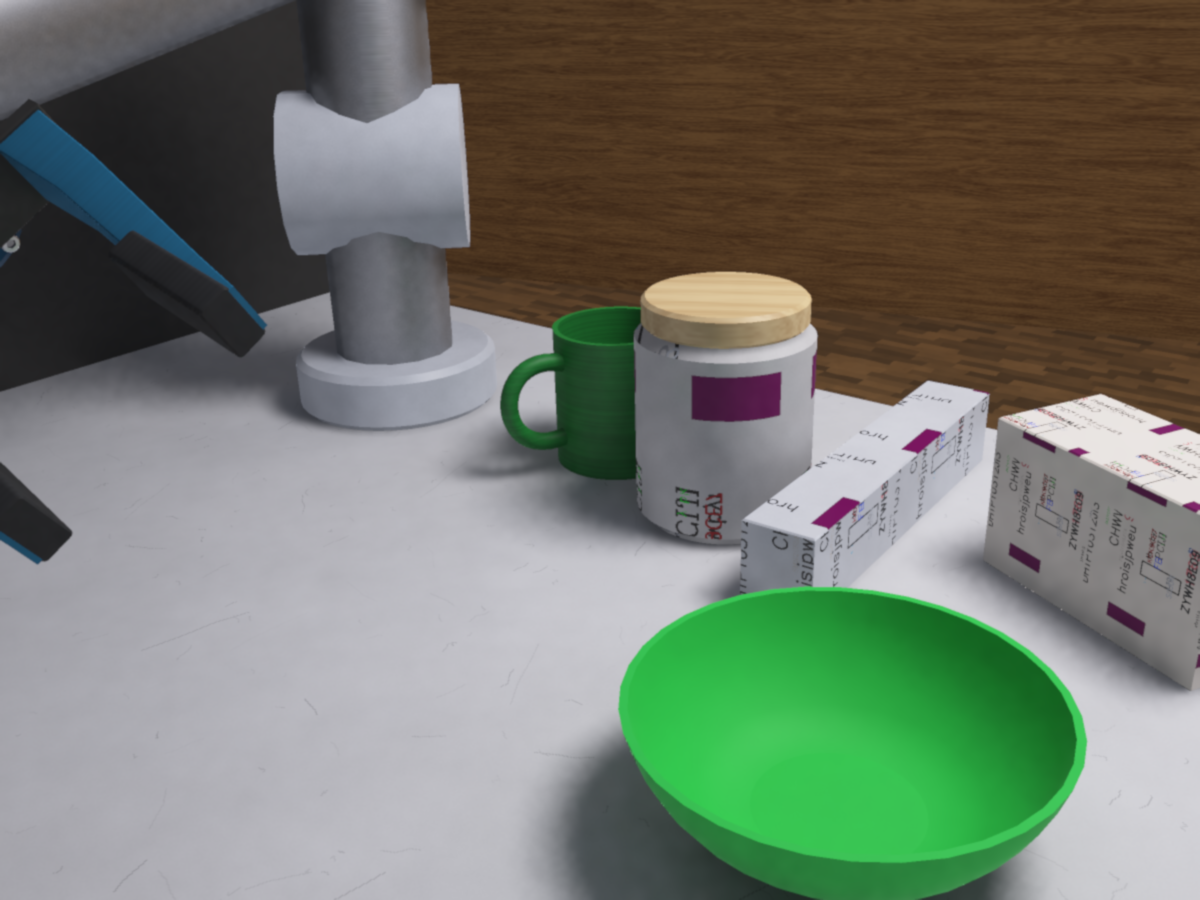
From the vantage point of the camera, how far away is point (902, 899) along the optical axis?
1.147ft

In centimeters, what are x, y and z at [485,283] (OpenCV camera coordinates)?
(-32.6, -47.5, 344.1)

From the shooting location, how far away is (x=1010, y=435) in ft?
1.770

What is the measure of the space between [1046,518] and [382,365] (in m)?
0.407

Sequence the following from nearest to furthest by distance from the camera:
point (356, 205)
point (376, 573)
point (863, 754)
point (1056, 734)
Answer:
point (1056, 734) → point (863, 754) → point (376, 573) → point (356, 205)

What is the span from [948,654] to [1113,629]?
0.107 metres

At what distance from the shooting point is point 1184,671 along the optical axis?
0.474 meters

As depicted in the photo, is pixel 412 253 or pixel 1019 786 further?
pixel 412 253

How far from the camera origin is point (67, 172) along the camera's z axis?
0.294m

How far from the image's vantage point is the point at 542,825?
0.415 m

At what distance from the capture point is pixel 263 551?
604mm

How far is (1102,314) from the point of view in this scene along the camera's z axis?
2.868 meters

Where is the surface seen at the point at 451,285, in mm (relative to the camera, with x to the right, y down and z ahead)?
(-422, -468, 3432)

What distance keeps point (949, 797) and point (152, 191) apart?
2.354 ft

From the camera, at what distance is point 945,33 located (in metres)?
2.772

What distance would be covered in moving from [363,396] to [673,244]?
8.468 feet

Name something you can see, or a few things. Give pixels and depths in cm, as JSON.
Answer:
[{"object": "box", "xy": [865, 492], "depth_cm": 55.1}, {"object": "mug", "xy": [585, 393], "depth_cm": 65.4}]
